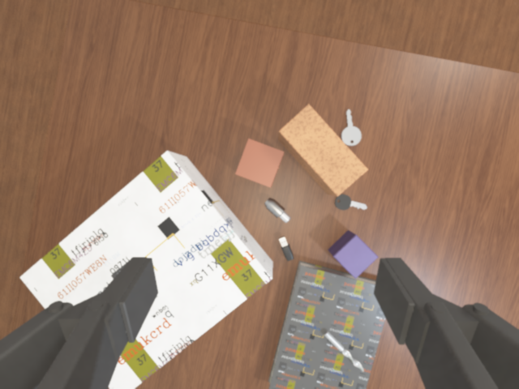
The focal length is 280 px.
Getting the TCP in line with the drill bit located at [342, 349] takes 9.9 centimetres to the right and 22.7 centimetres down.
Getting the TCP in line with the box located at [321, 151] takes 6.3 centimetres to the right and 1.2 centimetres up.
Relative to the jaws, the side-to-side position of the block located at [353, 254] is 10.8 centimetres to the right.
